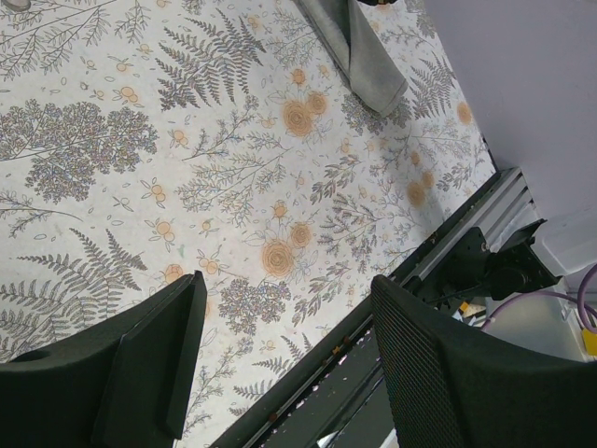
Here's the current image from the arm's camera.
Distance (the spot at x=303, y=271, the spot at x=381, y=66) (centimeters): 30.0
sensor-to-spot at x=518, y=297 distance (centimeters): 68.8
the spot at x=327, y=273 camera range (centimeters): 47.7
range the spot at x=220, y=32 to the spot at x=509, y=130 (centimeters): 58.5
